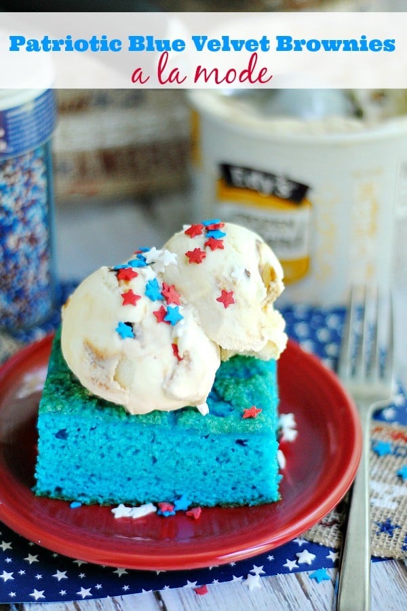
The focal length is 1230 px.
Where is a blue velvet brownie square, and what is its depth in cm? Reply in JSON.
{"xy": [161, 442], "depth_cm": 37.3}
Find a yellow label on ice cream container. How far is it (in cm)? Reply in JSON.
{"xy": [269, 212], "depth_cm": 49.2}
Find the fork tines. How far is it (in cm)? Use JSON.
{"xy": [367, 335], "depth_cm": 48.4}
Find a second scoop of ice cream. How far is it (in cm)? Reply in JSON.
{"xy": [138, 342], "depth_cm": 35.7}
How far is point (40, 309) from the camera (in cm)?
49.1
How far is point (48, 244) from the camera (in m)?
0.49
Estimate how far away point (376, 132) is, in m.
0.47
